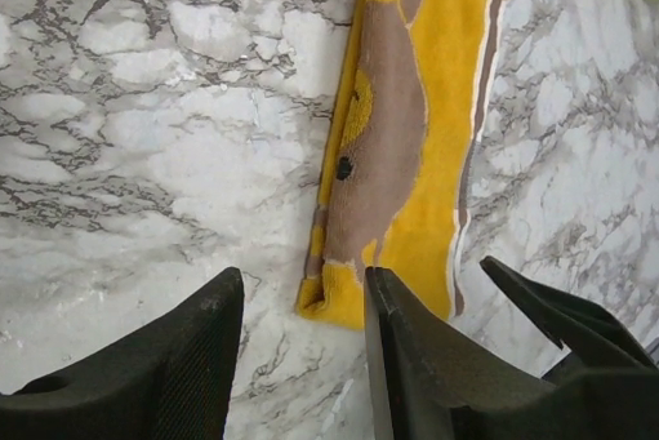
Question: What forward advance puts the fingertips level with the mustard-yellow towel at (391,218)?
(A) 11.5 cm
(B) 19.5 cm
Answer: (A) 11.5 cm

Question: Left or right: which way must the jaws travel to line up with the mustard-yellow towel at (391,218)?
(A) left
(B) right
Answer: (B) right

